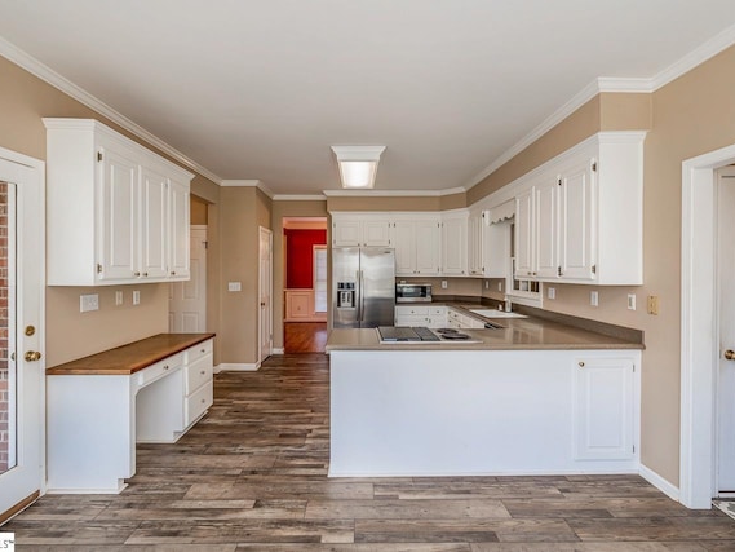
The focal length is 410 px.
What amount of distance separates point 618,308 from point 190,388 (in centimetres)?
344

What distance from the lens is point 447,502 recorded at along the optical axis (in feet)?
8.28

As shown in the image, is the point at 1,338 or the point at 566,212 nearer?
the point at 1,338

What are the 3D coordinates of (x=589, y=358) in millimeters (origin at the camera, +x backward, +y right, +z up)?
(-2816, 1521, -566)

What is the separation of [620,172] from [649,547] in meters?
2.19

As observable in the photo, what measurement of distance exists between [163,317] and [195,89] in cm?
223

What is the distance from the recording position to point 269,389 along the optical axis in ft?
16.1

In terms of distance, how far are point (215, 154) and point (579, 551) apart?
4485 mm

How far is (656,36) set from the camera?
2.20 metres

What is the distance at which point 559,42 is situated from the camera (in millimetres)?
2237

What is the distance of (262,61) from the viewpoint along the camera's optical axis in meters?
2.44

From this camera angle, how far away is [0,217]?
91.5 inches

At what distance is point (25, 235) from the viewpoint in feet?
8.02

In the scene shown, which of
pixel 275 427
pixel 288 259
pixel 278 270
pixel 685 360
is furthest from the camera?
pixel 288 259

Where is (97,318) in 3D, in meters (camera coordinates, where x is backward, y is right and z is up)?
(-3.07, -2.01, -0.32)

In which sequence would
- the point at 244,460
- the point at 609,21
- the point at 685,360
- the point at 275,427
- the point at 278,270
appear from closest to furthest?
the point at 609,21 → the point at 685,360 → the point at 244,460 → the point at 275,427 → the point at 278,270

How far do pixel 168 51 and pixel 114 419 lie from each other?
2.26m

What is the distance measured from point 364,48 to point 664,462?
3.11 metres

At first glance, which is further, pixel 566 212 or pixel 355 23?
pixel 566 212

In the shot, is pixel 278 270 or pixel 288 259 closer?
pixel 278 270

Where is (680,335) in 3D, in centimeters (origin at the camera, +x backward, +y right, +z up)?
(-245, 187, -35)

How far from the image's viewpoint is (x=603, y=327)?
122 inches

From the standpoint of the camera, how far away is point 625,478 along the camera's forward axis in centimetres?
276
